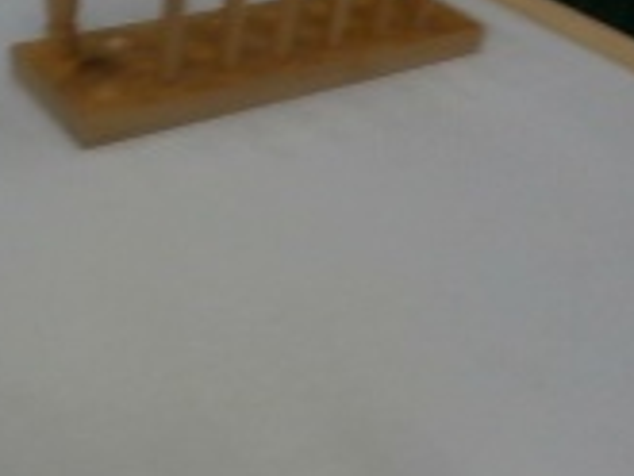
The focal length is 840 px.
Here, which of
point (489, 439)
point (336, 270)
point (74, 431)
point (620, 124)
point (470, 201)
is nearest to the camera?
point (74, 431)

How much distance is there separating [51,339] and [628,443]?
0.17 m

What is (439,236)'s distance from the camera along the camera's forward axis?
1.053 feet

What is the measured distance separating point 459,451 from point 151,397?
8.8 cm

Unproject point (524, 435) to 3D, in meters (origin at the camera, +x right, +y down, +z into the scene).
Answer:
(0.060, 0.058, 0.248)

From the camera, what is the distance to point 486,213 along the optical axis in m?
0.34

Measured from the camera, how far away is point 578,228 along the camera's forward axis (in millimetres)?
343

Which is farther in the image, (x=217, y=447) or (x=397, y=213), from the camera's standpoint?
(x=397, y=213)

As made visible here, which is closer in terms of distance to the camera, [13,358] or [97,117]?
[13,358]

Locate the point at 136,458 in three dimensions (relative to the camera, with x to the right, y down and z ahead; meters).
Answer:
(-0.048, 0.058, 0.213)

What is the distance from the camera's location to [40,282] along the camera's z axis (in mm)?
260

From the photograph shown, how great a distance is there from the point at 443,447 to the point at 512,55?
11.41 inches

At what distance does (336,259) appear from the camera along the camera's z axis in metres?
0.30

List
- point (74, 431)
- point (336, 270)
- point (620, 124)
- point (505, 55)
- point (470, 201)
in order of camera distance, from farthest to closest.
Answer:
1. point (505, 55)
2. point (620, 124)
3. point (470, 201)
4. point (336, 270)
5. point (74, 431)

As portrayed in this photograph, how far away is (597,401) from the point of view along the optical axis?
0.872 feet

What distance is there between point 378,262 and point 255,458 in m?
0.10

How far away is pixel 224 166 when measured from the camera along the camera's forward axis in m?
0.33

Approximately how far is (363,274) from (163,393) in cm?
9.0

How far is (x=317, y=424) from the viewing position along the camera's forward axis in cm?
23.5

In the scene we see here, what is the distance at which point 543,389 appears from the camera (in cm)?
26.5

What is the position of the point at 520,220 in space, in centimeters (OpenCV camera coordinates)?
(7.9, -0.6, 34.1)

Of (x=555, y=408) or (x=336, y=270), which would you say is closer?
(x=555, y=408)

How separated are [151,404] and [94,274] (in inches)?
2.28
